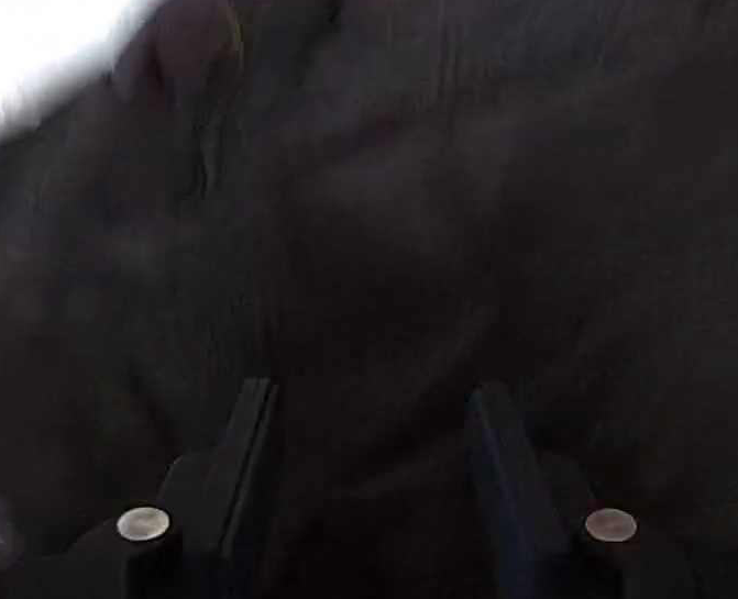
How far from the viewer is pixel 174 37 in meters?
0.269

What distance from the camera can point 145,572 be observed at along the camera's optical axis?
0.074m

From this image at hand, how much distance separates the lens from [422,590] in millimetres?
122

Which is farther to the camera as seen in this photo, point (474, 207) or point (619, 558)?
point (474, 207)

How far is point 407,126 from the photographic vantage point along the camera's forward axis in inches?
7.61

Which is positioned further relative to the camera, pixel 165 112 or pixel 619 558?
pixel 165 112

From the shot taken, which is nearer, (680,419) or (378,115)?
(680,419)

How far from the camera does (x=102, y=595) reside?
0.066m

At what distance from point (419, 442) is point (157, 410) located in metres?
0.073

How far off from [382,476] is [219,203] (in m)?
0.107

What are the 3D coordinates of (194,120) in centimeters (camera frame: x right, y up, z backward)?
(-6.4, 6.4, -23.5)

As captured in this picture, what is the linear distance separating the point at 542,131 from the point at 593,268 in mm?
47

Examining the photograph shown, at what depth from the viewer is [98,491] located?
0.164 metres

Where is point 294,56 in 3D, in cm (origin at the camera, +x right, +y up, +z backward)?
(-2.7, 8.8, -23.3)

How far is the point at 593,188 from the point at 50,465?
6.50 inches

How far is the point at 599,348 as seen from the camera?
133 mm

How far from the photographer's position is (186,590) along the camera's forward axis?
7.4cm

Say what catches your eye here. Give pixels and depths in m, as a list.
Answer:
- jacket (579,159): 0.162 m
